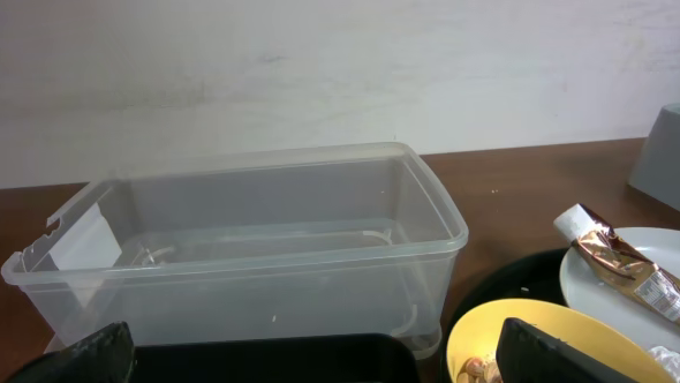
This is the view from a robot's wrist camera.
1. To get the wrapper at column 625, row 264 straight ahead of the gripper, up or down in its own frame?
Down
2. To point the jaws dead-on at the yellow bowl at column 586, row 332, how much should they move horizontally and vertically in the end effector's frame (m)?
0.174 meters to the right, 0.106 meters down
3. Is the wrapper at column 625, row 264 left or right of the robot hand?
Right
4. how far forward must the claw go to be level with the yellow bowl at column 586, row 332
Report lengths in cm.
Roughly 11.0 centimeters
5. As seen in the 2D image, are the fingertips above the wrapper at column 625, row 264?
No
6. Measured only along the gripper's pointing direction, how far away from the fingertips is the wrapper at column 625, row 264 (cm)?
Roughly 16.9 centimeters
